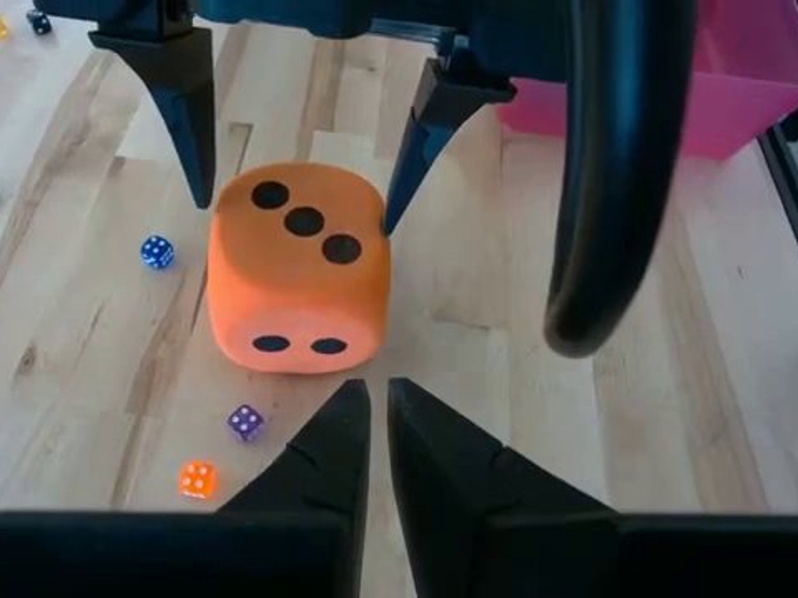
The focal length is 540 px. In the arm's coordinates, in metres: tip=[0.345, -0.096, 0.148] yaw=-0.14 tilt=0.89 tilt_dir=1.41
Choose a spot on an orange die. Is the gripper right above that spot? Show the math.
Orange die: pixel (291, 284)
Spot straight below the gripper: (343, 524)
Offset right in the picture: about -0.023 m
Offset up in the picture: about 0.081 m
Picture right, in the arm's axes = (cos(yaw), sin(yaw)) = (cos(-0.14), sin(-0.14)) = (0.990, -0.140)
Picture up, in the arm's axes = (-sin(yaw), cos(yaw)) = (0.140, 0.990)
Move = offset right * picture right + offset up * picture up = -0.023 * (0.990, -0.140) + 0.081 * (0.140, 0.990) = (-0.011, 0.083) m
Goal = tip + move = (0.345, -0.096) + (-0.011, 0.083) = (0.334, -0.013) m
Distance to move = sqrt((-0.011)^2 + 0.083^2) = 0.084 m
Lined up (within 0.02 m)? 0.084 >= 0.02, so no
